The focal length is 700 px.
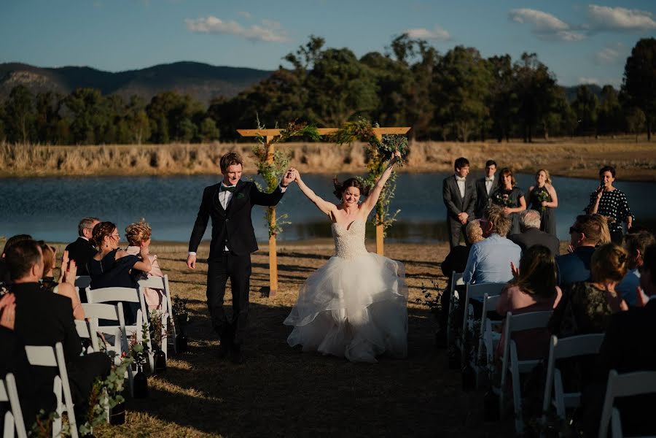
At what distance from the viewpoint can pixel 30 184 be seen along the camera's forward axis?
36.1 m

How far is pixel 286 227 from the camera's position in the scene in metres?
22.3

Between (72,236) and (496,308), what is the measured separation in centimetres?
1758

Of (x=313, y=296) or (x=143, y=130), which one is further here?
(x=143, y=130)

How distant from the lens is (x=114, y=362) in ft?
18.5

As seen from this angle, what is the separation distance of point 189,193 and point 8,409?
94.1ft

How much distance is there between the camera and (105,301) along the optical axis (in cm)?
665

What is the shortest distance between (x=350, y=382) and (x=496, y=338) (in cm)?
153

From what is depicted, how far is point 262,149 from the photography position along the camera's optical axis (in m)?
10.5

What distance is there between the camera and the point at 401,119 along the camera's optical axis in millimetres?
72562

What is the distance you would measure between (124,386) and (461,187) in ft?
21.4

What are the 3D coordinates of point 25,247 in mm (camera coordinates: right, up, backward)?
(-1884, -175, -4375)

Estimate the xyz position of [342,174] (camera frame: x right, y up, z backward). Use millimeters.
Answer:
(846, 2624, -41844)

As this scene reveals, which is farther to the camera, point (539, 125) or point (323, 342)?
point (539, 125)

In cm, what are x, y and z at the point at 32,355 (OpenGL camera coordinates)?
(-177, -82, -421)

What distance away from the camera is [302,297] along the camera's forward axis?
7.63 meters

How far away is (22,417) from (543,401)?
325 centimetres

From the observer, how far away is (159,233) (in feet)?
71.2

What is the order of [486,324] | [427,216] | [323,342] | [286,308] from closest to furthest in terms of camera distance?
[486,324]
[323,342]
[286,308]
[427,216]

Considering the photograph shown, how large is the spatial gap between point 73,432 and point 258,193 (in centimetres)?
341

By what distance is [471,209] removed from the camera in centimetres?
1111

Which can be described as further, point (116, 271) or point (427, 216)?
point (427, 216)

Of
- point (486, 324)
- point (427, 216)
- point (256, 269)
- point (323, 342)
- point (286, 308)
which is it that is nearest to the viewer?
point (486, 324)
